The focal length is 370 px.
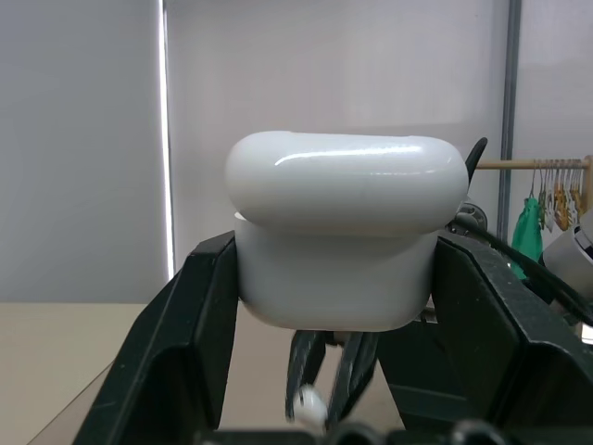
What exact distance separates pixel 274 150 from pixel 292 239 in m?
0.021

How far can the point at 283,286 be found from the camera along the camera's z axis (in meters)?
0.088

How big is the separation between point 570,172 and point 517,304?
981mm

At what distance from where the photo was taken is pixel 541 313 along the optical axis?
61 millimetres

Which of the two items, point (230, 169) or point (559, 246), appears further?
point (559, 246)

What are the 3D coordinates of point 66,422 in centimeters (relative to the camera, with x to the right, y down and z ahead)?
(-25.0, 21.5, 38.4)

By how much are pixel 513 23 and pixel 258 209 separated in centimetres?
121.1

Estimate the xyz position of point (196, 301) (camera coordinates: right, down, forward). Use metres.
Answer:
(-0.018, 0.014, 0.066)

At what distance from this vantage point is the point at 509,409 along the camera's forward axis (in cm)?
6.3

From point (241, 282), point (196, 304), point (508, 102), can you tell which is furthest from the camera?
point (508, 102)

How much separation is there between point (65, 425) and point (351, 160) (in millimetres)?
460

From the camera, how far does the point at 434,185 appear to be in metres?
0.072

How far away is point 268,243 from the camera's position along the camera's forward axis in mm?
86

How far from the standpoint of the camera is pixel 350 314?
8.9 cm

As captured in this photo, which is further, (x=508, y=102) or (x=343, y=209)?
(x=508, y=102)

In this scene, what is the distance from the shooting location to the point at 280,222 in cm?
7.7

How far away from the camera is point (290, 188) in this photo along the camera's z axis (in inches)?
2.89

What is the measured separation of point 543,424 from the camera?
0.061 metres

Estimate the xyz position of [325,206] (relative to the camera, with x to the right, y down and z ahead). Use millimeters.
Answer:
(6, -3, 73)

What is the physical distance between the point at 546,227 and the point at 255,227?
98.8 cm

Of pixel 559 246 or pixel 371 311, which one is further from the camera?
pixel 559 246

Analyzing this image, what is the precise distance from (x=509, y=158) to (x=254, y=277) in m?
1.148

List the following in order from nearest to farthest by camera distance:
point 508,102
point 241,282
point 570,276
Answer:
point 241,282
point 570,276
point 508,102
